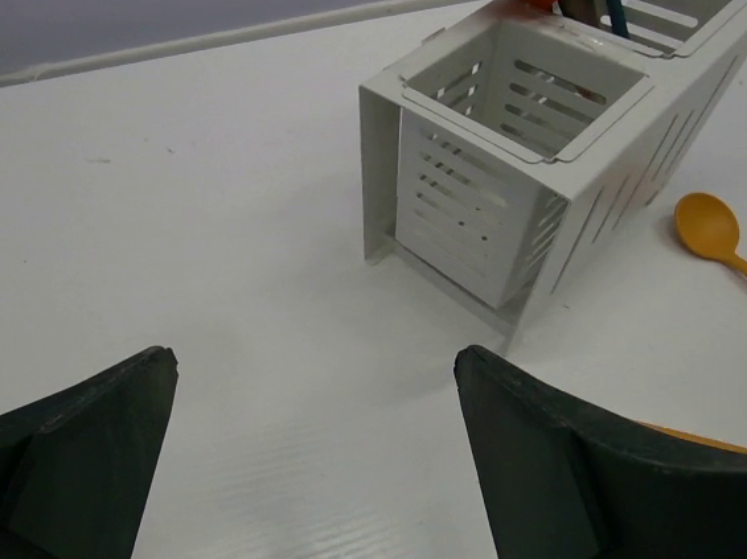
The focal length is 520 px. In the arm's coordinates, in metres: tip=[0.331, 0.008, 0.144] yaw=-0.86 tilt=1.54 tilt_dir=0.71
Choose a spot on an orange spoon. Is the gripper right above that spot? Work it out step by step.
Orange spoon: at (707, 225)
Where the gripper would land: (343, 494)
Error right in the image: about 0.236 m
Error up in the image: about 0.154 m
Image right, in the arm's axes = (cos(yaw), sin(yaw)) = (cos(-0.86), sin(-0.86)) = (0.652, -0.758)
Image up, in the arm's axes = (-sin(yaw), cos(yaw)) = (0.758, 0.652)
Move = error right * image right + error up * image up = 0.236 * (0.652, -0.758) + 0.154 * (0.758, 0.652) = (0.271, -0.078) m
Goal = tip + move = (0.331, 0.008) + (0.271, -0.078) = (0.602, -0.070) m
Distance to move = sqrt(0.271^2 + (-0.078)^2) = 0.282 m
Lined up (within 0.02 m)? 0.282 >= 0.02, so no
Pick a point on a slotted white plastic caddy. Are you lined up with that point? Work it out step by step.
Slotted white plastic caddy: at (522, 204)
Where the gripper would land: (343, 494)
Error right in the image: about 0.083 m
Error up in the image: about 0.083 m
Image right, in the arm's axes = (cos(yaw), sin(yaw)) = (cos(-0.86), sin(-0.86)) = (0.652, -0.758)
Image up, in the arm's axes = (-sin(yaw), cos(yaw)) = (0.758, 0.652)
Move = error right * image right + error up * image up = 0.083 * (0.652, -0.758) + 0.083 * (0.758, 0.652) = (0.117, -0.009) m
Goal = tip + move = (0.331, 0.008) + (0.117, -0.009) = (0.448, -0.001) m
Distance to move = sqrt(0.117^2 + (-0.009)^2) = 0.117 m
Lined up (within 0.02 m)? 0.117 >= 0.02, so no
